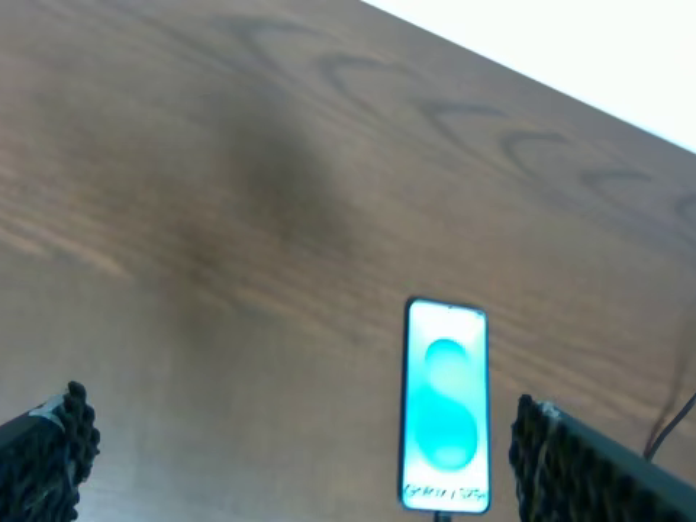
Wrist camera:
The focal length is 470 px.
- Quick one: point (461, 363) or point (280, 411), which is farther out from the camera?
- Point (461, 363)
- point (199, 28) further from lens than point (534, 224)
- No
- Where along the depth axis is point (574, 50), counting from the camera?
- 0.509 m
- What distance separates point (616, 261) from the camera?
- 0.511 m
